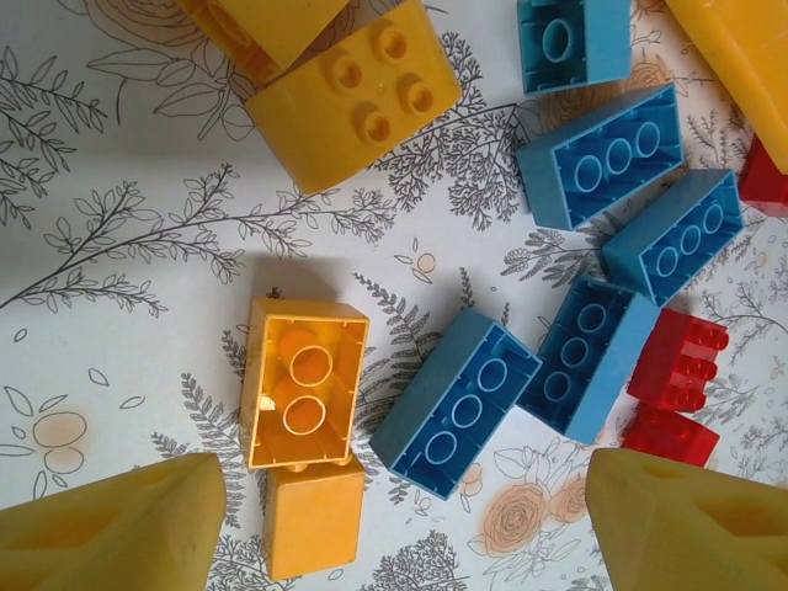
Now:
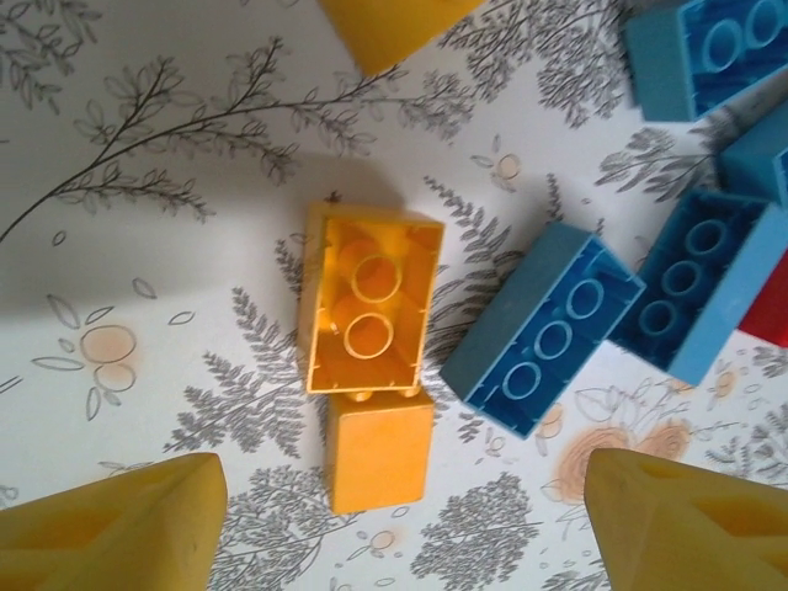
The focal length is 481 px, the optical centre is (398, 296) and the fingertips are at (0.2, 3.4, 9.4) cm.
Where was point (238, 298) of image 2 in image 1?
[186, 382]
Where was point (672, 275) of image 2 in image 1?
[568, 349]
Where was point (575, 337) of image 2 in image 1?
[487, 407]
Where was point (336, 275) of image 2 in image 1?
[275, 362]
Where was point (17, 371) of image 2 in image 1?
out of view
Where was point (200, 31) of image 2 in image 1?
[161, 160]
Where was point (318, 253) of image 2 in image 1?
[260, 341]
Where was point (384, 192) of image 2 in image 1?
[319, 287]
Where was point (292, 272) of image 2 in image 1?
[236, 358]
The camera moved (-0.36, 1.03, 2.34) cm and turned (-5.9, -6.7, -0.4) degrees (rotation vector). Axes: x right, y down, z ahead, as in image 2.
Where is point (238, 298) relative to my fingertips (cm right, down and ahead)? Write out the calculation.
Same point in image 1: (186, 382)
Lens distortion: small
Without the rotation = (186, 382) rotated by (5.9, 6.7, 0.4) degrees = (252, 328)
Shift in y = 328 − 298 = 30 px
Pixels from centre = 328 − 296 = 32 px
Depth = (focal length × move down − pixels from centre × move ahead) ÷ shift = (481 × 1.03 − 32 × 2.34) ÷ 30 = (495.43 − 74.88) ÷ 30 = 420.55 ÷ 30 = 14.0 cm
Right of the camera = (x − centre x) × depth ÷ focal length = (238 − 398) × 14.0 ÷ 481 = -4.7 cm
Down from the camera = (y − centre y) × depth ÷ focal length = (298 − 296) × 14.0 ÷ 481 = 0.1 cm
From the fingertips = (right, down, depth) − fingertips = (-4.7, 0.1, 14.0) − (0.2, 3.4, 9.4) = (-4.9, -3.3, 4.6) cm
Between the fingers? no
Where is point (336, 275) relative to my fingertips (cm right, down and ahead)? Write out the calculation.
Same point in image 1: (275, 362)
Lens distortion: small
Without the rotation = (275, 362) rotated by (5.9, 6.7, 0.4) degrees = (334, 310)
Shift in y = 310 − 275 = 35 px
Pixels from centre = 310 − 296 = 14 px
Depth = (focal length × move down − pixels from centre × move ahead) ÷ shift = (481 × 1.03 − 14 × 2.34) ÷ 35 = (495.43 − 32.76) ÷ 35 = 462.67 ÷ 35 = 13.2 cm
Right of the camera = (x − centre x) × depth ÷ focal length = (336 − 398) × 13.2 ÷ 481 = -1.7 cm
Down from the camera = (y − centre y) × depth ÷ focal length = (275 − 296) × 13.2 ÷ 481 = -0.6 cm
From the fingertips = (right, down, depth) − fingertips = (-1.7, -0.6, 13.2) − (0.2, 3.4, 9.4) = (-1.9, -4.0, 3.8) cm
Between the fingers? no
